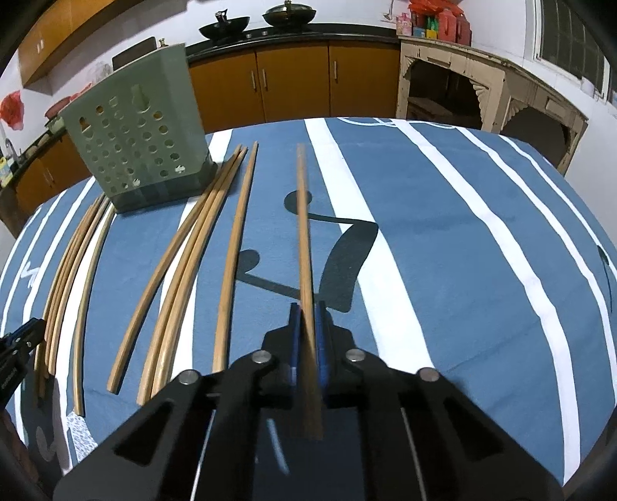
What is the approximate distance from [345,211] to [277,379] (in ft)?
0.464

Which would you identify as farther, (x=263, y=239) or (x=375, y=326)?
(x=263, y=239)

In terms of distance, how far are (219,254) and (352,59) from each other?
1.335 meters

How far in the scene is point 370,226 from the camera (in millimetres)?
172

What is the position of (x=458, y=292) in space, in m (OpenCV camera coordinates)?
(0.099, 0.028, 0.132)

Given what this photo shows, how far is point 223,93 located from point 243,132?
107.8 centimetres

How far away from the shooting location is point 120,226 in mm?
193

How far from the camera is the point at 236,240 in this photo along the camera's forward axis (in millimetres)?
163

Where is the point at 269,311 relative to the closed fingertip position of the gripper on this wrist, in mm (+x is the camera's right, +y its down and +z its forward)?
(-23, -1, 5)

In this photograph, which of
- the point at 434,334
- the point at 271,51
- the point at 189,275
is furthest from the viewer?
the point at 271,51

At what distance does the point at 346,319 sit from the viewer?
12.8cm

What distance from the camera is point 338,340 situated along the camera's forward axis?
0.087 metres

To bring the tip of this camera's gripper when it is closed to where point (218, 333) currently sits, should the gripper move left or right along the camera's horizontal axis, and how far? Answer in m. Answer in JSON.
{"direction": "left", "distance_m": 0.050}

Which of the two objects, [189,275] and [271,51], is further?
[271,51]

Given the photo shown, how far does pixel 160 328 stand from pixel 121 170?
0.163 m

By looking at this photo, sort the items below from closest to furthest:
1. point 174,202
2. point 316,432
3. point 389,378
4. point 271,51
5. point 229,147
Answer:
point 389,378, point 316,432, point 174,202, point 229,147, point 271,51

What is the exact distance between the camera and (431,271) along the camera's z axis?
0.144 metres

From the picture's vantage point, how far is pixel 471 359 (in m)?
0.104

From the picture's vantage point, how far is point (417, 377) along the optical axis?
6.1 cm

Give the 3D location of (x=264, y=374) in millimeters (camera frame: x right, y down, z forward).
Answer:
(-14, 40, 69)

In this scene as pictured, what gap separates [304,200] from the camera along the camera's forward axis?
0.617 feet

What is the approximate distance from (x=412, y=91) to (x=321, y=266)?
141.2 cm

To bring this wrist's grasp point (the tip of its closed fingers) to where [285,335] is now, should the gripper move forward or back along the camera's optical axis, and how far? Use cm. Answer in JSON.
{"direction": "back", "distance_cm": 4.0}

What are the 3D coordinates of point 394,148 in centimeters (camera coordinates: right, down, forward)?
(10.3, -12.1, 25.2)

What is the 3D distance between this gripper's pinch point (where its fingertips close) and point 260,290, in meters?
0.035

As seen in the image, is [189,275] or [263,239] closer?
[189,275]
